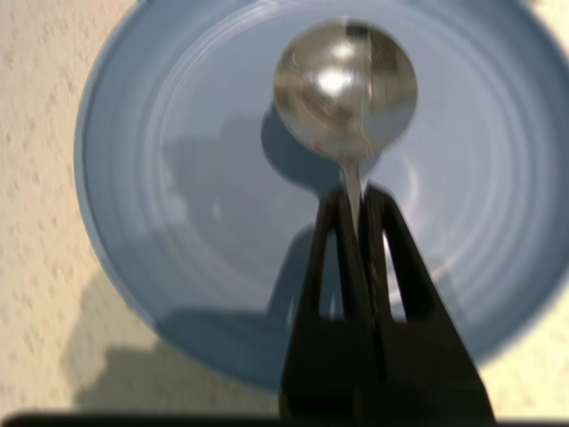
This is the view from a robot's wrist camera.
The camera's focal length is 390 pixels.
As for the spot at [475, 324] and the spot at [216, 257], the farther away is the spot at [216, 257].
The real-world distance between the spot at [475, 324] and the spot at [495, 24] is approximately 155 mm.
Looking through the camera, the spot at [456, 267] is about 179 mm away.
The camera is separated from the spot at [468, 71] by 201 mm.
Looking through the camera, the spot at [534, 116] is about 186 mm away.
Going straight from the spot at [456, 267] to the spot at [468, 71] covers 107 mm.
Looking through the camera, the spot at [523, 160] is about 185 mm away.
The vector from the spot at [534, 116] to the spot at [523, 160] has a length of 24 mm.
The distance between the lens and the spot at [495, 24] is 194 mm.
